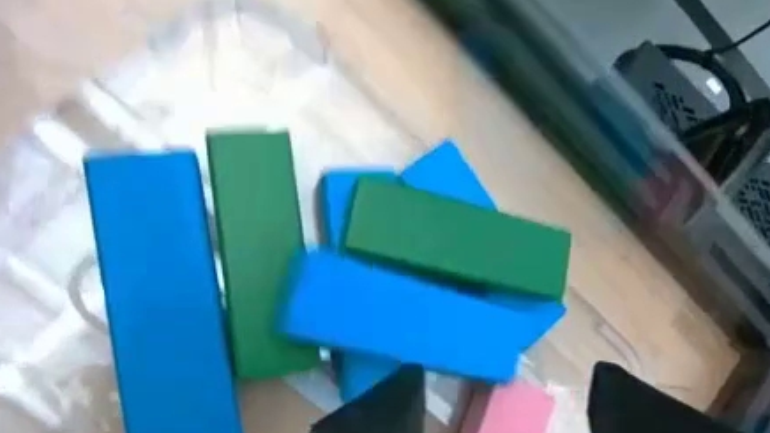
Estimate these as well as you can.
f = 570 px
Q1. From the camera's view, which of left or right makes the statement 'the long green block at column 463, row 244 lies to the ___ of the blue bar at column 145, row 186' true?
A1. Right.

Q2. Is the blue bar at column 145, row 186 closer to the right or left edge of the photo?
A2. Left.

